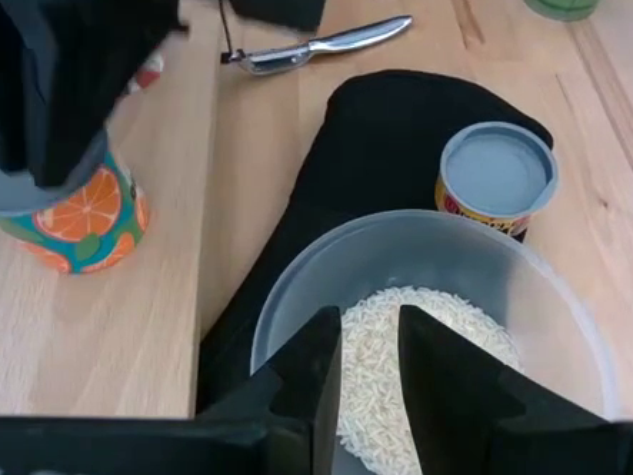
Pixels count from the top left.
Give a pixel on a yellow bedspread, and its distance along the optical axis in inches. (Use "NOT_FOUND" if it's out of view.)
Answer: NOT_FOUND
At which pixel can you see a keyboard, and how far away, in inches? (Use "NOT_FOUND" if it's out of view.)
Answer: NOT_FOUND
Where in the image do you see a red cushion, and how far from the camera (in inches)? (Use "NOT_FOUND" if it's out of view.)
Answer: NOT_FOUND
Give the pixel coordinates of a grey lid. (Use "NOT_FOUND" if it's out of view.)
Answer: [496, 176]
